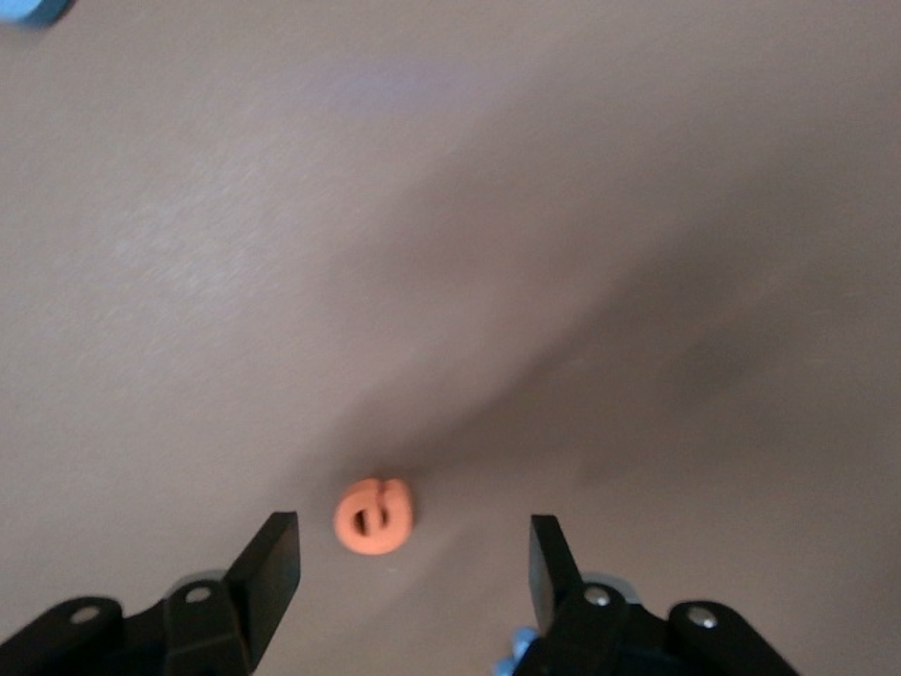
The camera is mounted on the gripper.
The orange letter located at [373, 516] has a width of 2.7 cm.
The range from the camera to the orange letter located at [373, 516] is 18.3 cm.
